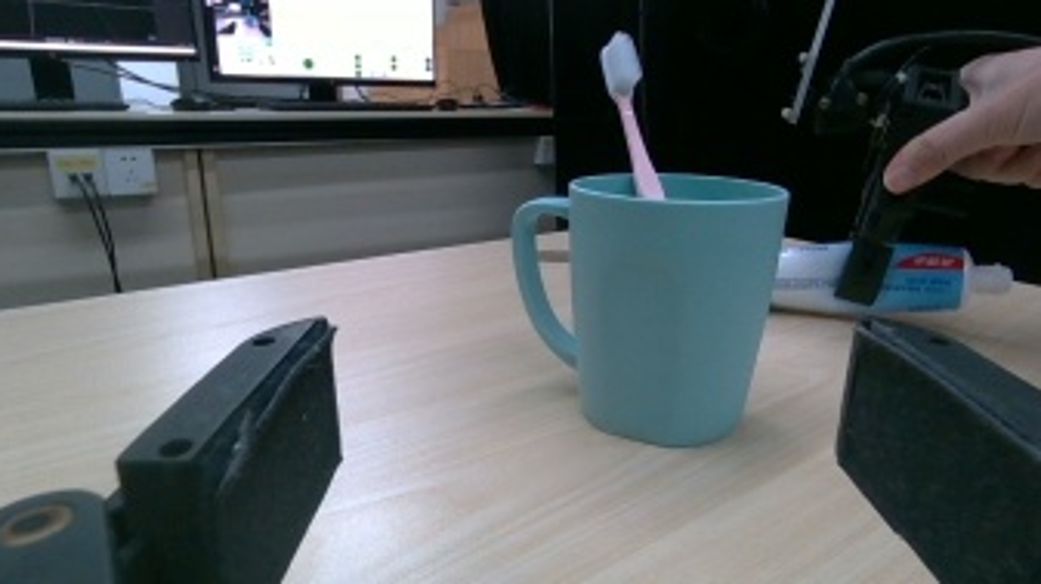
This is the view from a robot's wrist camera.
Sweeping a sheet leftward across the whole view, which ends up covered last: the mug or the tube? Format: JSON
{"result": "the mug"}

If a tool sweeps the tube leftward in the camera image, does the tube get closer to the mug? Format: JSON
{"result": "yes"}

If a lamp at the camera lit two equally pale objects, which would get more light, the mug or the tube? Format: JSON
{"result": "the mug"}

